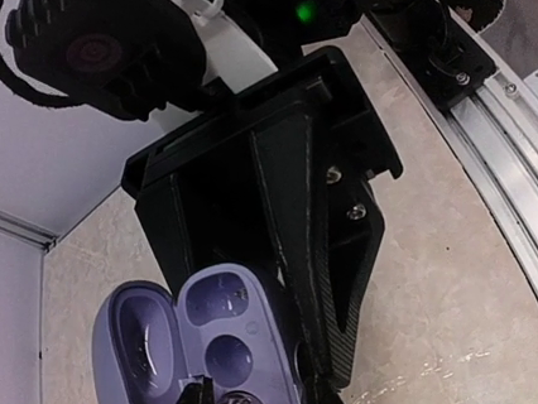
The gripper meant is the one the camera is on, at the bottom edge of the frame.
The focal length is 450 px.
Prompt: Along the hand's up/down axis, how far is the purple charging case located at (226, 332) from the gripper's pointing line, in mm? A rough figure will do. Digits only. Count up as positive.
Response: 9

Prompt: What is the distance between the camera and the purple charging case, in mm? A rough figure will do. Digits only.
Response: 103

Prompt: teleop check: sideways distance from claw to the purple charging case, in mm? A rough figure will do. Digits only. Count right as positive.
Response: -7

